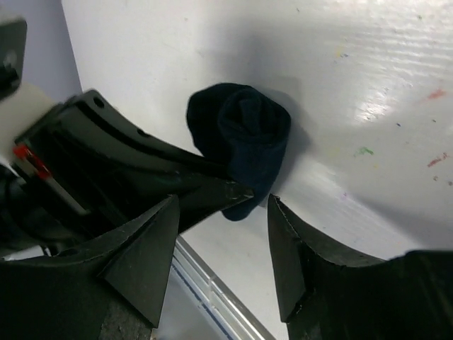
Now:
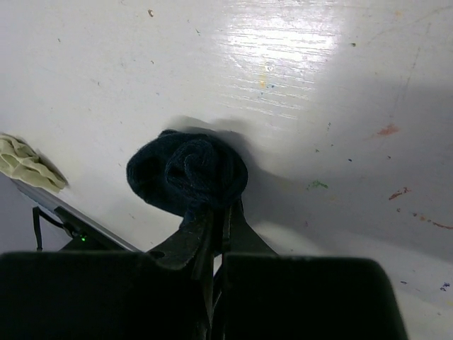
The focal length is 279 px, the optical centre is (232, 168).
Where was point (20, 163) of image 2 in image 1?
hidden
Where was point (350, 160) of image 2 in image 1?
[398, 125]
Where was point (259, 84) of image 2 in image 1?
[335, 54]
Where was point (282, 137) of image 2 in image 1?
[343, 102]
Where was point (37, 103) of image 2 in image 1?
[143, 73]
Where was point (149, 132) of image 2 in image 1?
hidden
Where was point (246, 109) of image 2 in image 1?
[319, 76]
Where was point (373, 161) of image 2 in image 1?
[419, 126]
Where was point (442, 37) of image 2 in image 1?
out of view
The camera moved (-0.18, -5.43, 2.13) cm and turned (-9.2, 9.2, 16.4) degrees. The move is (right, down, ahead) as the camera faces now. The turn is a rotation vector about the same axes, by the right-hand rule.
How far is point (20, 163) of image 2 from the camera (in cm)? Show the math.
Same point in image 1: hidden, so can't triangulate
Depth by eye: about 34.1 cm
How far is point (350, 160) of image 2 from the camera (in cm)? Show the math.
Same point in image 1: (398, 125)
Lens distortion: small
Without the rotation = (398, 125) rotated by (9.2, -9.2, -16.4) degrees = (325, 45)
Shift in y = 45 - 160 = -115 px
Pixels from centre = 45 - 168 = -123 px
Depth = (focal length * move down - pixels from centre * move ahead) / shift = (279 * (-5.43) - (-123) * 2.13) / (-115) = (-1514.97 - (-261.99)) / (-115) = -1252.98 / (-115) = 10.9 cm
